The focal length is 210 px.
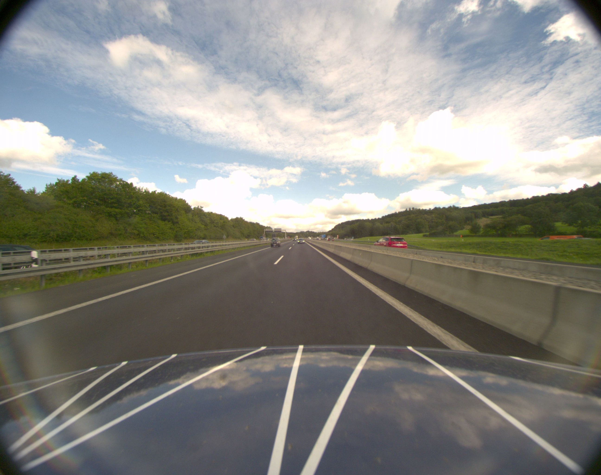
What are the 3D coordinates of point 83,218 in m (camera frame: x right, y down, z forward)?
(-33.32, -3.19, 32.21)

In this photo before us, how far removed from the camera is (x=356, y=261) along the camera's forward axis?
470 inches

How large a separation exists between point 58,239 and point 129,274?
95.7ft

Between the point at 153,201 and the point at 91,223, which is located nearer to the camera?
the point at 91,223

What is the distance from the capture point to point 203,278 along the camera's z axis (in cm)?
940

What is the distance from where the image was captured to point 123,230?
38.4 meters

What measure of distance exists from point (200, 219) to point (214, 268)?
67413 mm

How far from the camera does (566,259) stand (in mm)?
17291

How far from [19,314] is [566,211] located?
113784mm

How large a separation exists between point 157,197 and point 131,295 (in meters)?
53.3

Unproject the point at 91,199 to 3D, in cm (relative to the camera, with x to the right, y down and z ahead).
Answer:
(-3999, -773, 4020)

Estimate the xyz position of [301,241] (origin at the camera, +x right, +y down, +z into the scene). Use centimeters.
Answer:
(-10, 50, 5700)

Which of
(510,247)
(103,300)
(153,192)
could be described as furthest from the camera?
(153,192)

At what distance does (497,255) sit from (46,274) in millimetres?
30024

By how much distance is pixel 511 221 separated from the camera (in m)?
77.5

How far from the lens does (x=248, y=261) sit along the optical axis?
51.9ft

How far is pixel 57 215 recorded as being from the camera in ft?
95.9

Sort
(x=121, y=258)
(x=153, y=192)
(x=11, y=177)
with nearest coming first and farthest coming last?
1. (x=121, y=258)
2. (x=11, y=177)
3. (x=153, y=192)

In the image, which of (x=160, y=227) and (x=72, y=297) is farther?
(x=160, y=227)

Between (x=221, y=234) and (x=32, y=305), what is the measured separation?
254 feet

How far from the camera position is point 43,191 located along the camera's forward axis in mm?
37274

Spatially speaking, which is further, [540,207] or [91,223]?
[540,207]

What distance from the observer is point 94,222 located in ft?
117
